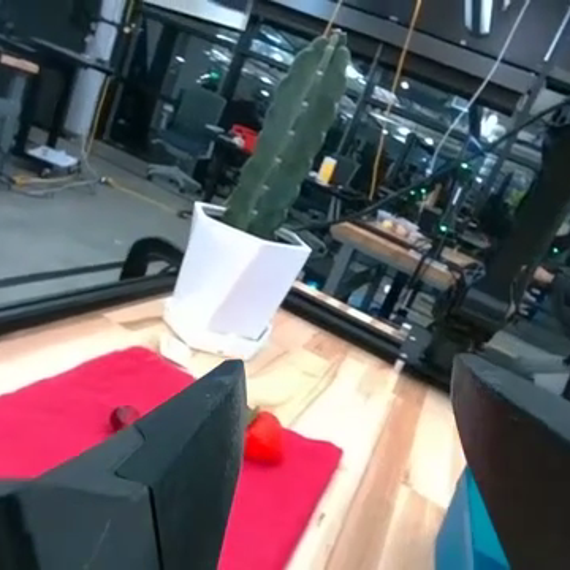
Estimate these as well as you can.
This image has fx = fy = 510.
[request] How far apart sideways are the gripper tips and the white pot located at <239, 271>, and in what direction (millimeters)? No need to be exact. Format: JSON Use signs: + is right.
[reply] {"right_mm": -75}
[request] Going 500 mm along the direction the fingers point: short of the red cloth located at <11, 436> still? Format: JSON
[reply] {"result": false}
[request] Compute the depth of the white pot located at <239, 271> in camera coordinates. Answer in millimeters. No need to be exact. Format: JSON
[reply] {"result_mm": 540}
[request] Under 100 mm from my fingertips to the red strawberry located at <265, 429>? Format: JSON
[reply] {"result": false}
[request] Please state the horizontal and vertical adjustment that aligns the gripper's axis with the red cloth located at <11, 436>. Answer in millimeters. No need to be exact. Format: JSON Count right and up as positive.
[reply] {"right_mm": -200, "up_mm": -150}
